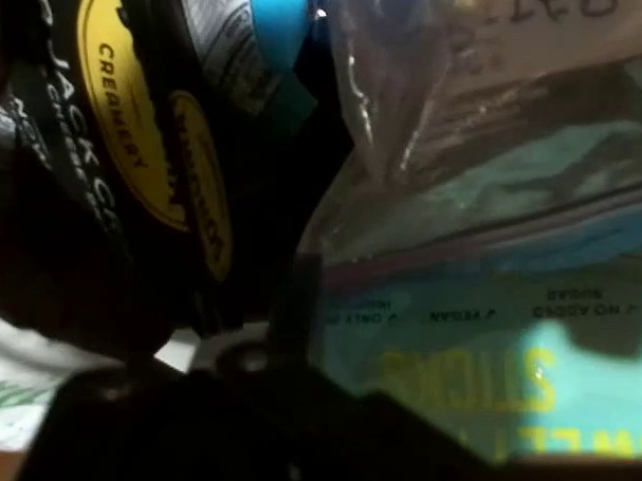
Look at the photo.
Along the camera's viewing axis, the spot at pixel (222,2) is 10.0 inches out.
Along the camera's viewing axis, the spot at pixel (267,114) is 11.2 inches out.
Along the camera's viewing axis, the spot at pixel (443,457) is 3.5 inches out.
